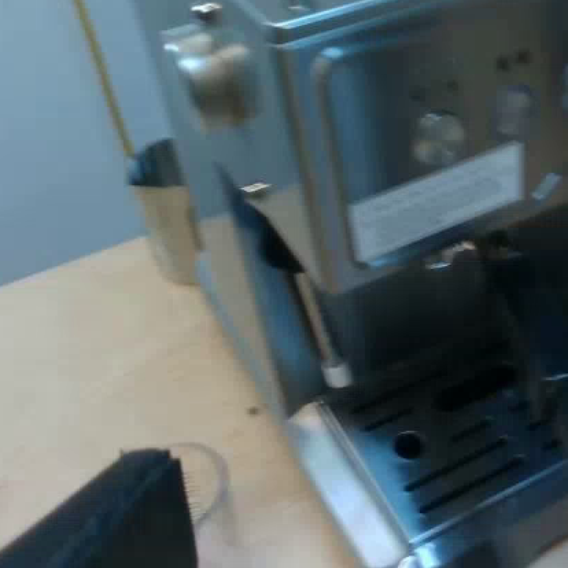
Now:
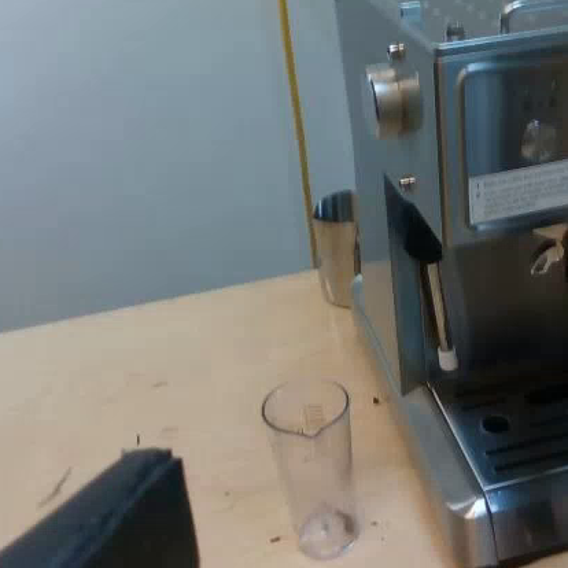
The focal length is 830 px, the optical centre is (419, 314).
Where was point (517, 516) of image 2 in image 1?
[456, 567]
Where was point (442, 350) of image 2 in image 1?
[330, 365]
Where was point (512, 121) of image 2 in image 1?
[400, 120]
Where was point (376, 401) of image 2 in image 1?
[253, 411]
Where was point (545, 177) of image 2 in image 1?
[451, 184]
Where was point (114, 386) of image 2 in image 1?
out of view
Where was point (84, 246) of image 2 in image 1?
out of view
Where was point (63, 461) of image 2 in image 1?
out of view
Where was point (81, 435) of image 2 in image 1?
out of view
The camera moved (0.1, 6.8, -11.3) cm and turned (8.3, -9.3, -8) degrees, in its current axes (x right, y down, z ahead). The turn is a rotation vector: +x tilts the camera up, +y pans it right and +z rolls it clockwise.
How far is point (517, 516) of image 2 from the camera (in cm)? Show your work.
In image 1: (456, 567)
Lens distortion: small
Corrected for the turn = (456, 567) rotated by (-8.3, 9.3, 8) degrees = (552, 724)
Disparity in y = 724 - 516 = 208 px
Pixels from centre = 724 - 314 = 410 px
Depth = (focal length * move down - pixels from centre * move ahead) / disparity = (830 * 6.8 - 410 * (-11.3)) / 208 = (5644 - (-4633)) / 208 = 10277 / 208 = 49.4 cm
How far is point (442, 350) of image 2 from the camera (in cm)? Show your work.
In image 1: (330, 365)
Lens distortion: small
Corrected for the turn = (330, 365) rotated by (-8.3, 9.3, 8) degrees = (450, 483)
Disparity in y = 483 - 350 = 133 px
Pixels from centre = 483 - 314 = 169 px
Depth = (focal length * move down - pixels from centre * move ahead) / disparity = (830 * 6.8 - 169 * (-11.3)) / 133 = (5644 - (-1909.7)) / 133 = 7553.7 / 133 = 56.8 cm
